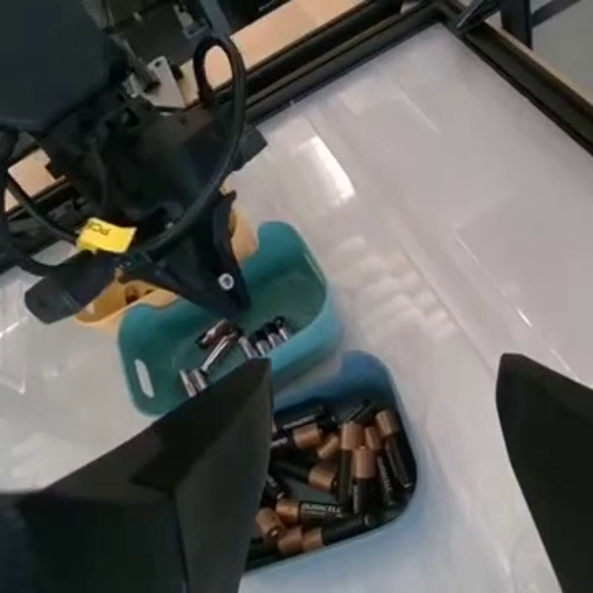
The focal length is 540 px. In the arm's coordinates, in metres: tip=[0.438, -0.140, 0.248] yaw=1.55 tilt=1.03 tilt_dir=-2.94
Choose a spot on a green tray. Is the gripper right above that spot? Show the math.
Green tray: at (303, 289)
Spot straight below the gripper: (498, 573)
Offset right in the picture ~ -0.113 m
Offset up in the picture ~ 0.205 m
Picture right, in the arm's axes = (cos(yaw), sin(yaw)) = (cos(1.55), sin(1.55)) = (0.021, 1.000)
Picture up, in the arm's axes = (-sin(yaw), cos(yaw)) = (-1.000, 0.021)
Move = offset right * picture right + offset up * picture up = -0.113 * (0.021, 1.000) + 0.205 * (-1.000, 0.021) = (-0.207, -0.109) m
Target = tip + move = (0.438, -0.140) + (-0.207, -0.109) = (0.231, -0.249) m
Distance to move = sqrt((-0.207)**2 + (-0.109)**2) = 0.234 m
Lined up (within 0.02 m)? 0.234 >= 0.02, so no
